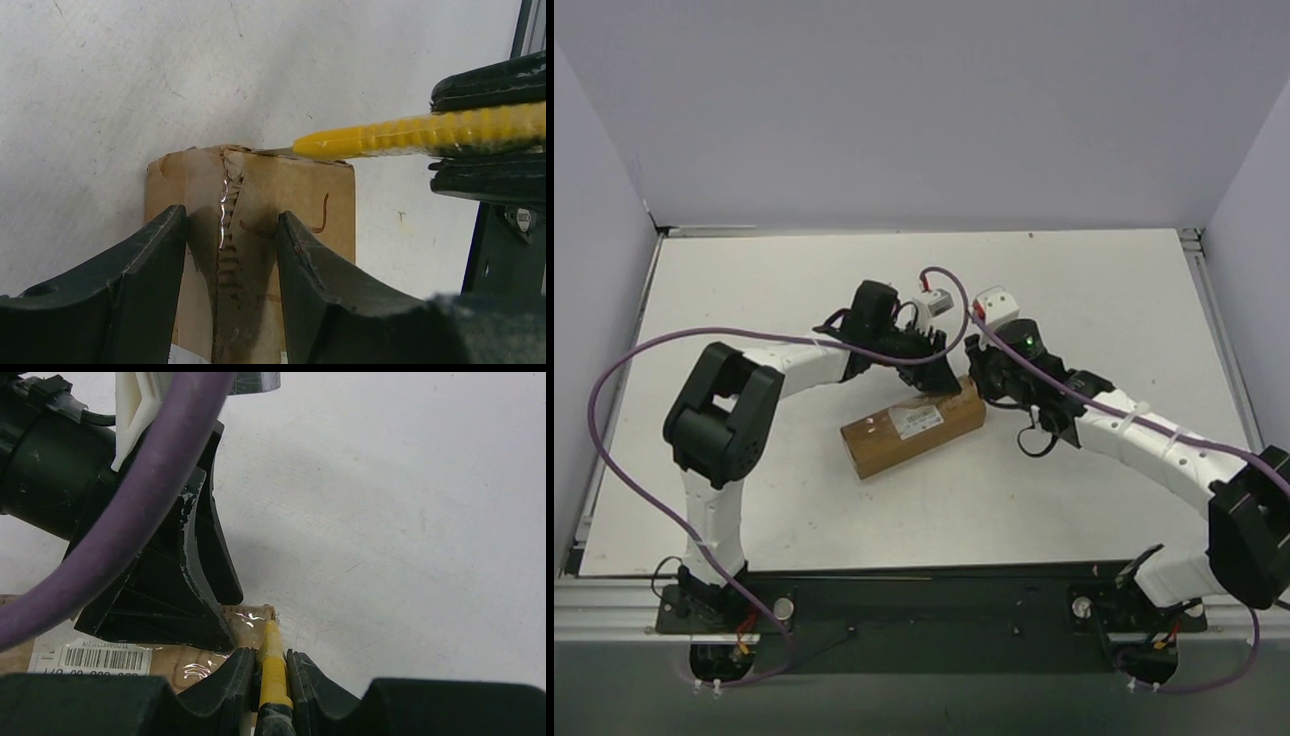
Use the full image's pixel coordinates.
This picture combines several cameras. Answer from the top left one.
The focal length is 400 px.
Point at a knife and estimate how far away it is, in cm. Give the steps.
Location: (397, 135)
Edge pixels: (429, 115), (433, 154)
Size in the image = sqrt((433 - 429)^2 + (154 - 115)^2) = 39 px
Real size ≈ 1.0 cm
Depth = focal length * real size / size in the image = 400 * 1.0 / 39 = 10.3 cm
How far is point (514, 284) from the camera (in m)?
0.405
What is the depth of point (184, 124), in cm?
20.9
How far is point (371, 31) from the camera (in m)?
0.302
